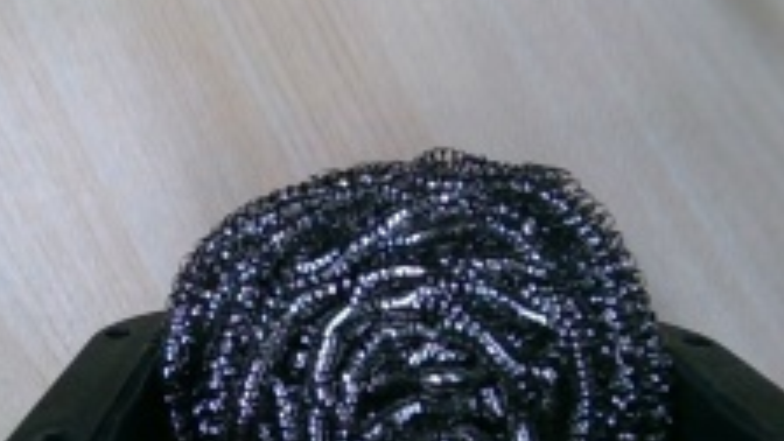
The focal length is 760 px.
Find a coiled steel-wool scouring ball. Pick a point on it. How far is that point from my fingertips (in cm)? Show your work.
Where the fingertips would meet: at (380, 351), depth ≈ 11.2 cm
Coiled steel-wool scouring ball: at (418, 358), depth ≈ 6.5 cm
Ahead = object depth - fingertip depth = 6.5 - 11.2 = -4.7 cm
Right of the fingertips ≈ -0.1 cm
Down from the fingertips ≈ -0.2 cm
Total distance = √(ahead² + right² + down²) = √((-4.7)² + (-0.1)² + (-0.2)²) = 4.7 cm
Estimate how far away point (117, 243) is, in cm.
14.4
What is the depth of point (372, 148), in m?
0.141
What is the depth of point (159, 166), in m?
0.144
